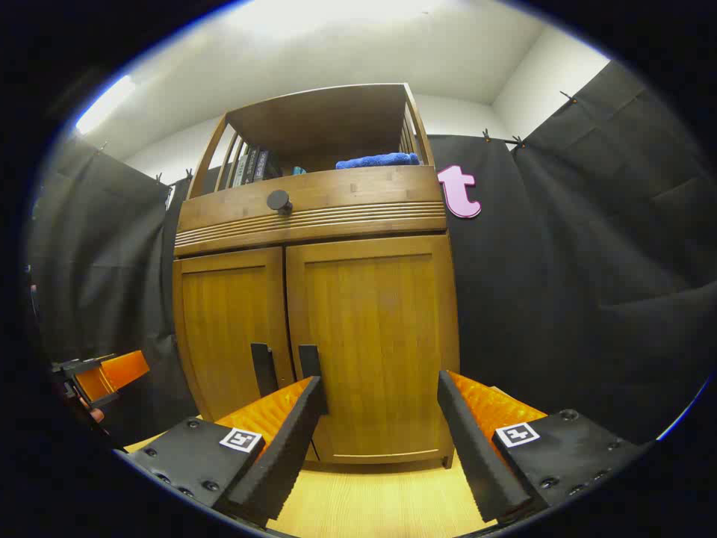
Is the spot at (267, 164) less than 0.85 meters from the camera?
Yep.
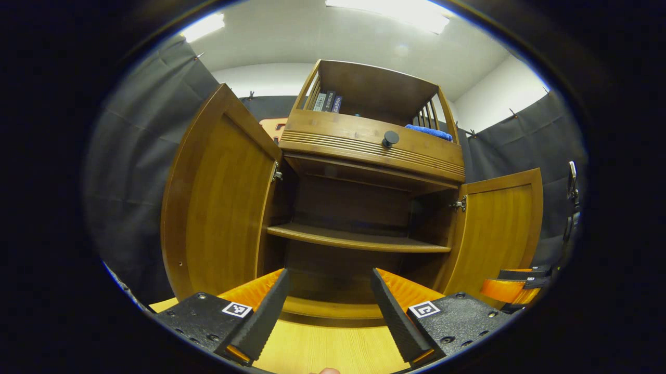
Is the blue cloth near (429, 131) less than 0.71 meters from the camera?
Yep.
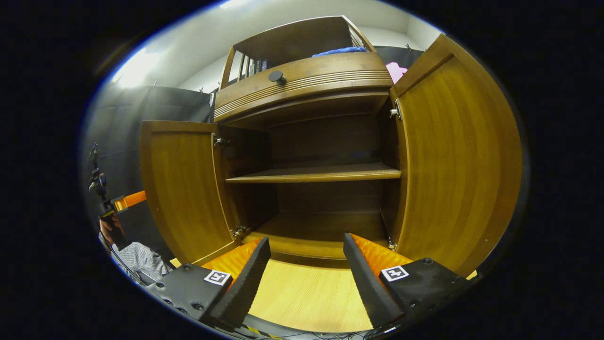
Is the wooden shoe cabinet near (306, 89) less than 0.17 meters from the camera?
Yep.
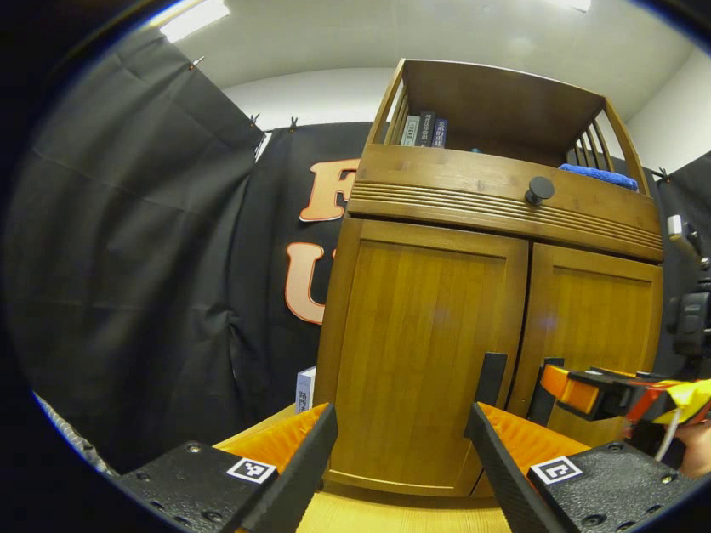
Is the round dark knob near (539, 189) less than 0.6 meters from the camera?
Yep.
